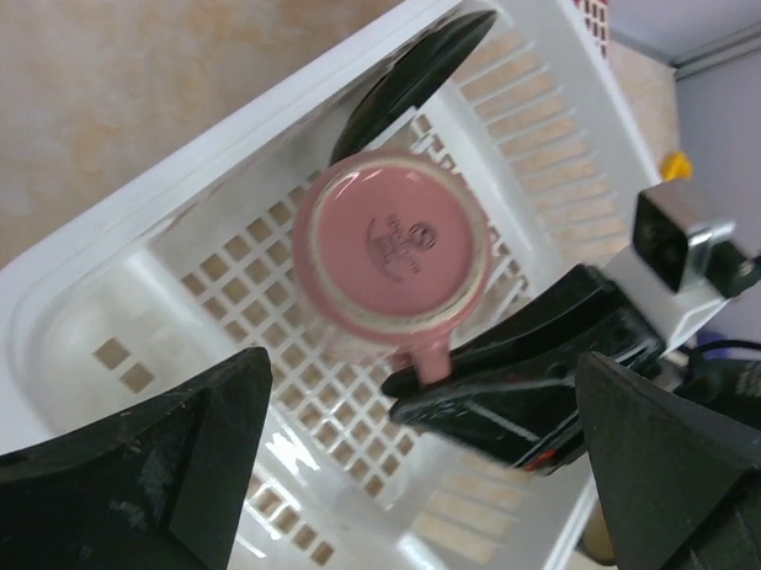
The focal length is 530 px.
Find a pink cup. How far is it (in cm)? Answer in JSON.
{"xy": [389, 224], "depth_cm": 22.4}
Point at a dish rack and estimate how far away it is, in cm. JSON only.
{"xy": [154, 288], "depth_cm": 23.2}
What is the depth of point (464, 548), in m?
0.350
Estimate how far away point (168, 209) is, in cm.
20.3
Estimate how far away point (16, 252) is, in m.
0.287
